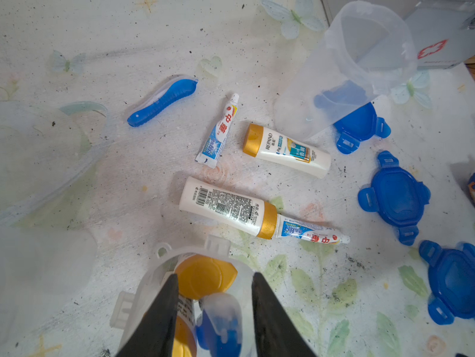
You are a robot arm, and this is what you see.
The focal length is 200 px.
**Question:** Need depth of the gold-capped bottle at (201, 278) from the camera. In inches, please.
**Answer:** 4.9in, roughly.

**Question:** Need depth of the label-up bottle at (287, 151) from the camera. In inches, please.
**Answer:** 10.2in, roughly.

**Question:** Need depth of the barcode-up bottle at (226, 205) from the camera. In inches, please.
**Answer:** 9.0in, roughly.

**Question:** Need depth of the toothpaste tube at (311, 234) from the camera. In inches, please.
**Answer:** 9.8in, roughly.

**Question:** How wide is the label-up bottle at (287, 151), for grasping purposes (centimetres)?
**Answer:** Something like 3.3cm.

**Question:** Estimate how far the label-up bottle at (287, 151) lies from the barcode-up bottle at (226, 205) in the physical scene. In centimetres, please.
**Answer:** Just about 10.6cm.

